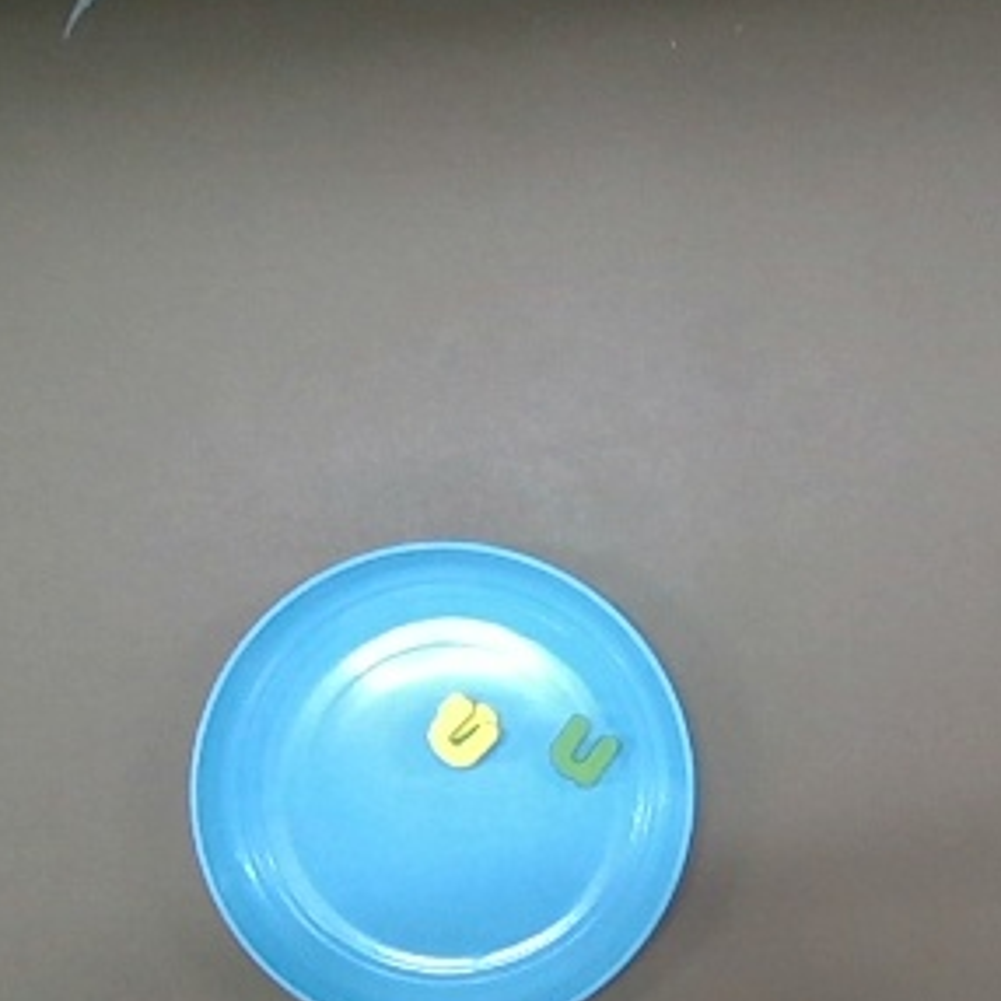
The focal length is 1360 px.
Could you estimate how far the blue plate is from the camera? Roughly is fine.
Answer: ~550 mm
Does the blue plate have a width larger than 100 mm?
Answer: yes
